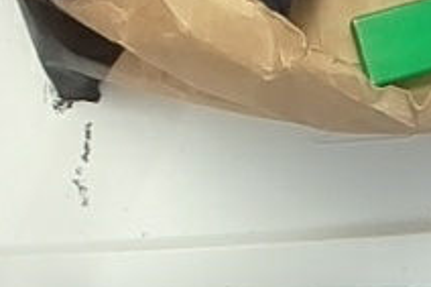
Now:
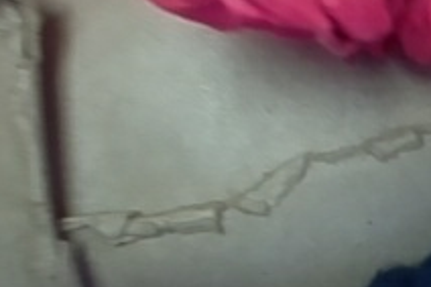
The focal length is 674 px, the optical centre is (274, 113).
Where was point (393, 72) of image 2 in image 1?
out of view
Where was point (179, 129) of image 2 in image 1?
out of view
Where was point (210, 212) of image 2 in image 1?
out of view
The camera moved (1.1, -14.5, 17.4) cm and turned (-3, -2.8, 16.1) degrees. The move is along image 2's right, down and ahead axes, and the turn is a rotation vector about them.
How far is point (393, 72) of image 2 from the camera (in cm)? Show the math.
Match in image 1: out of view, so can't triangulate
Estimated depth ≈ 11.2 cm
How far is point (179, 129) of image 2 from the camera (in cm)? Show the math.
Match in image 1: out of view, so can't triangulate
Estimated depth ≈ 11.6 cm
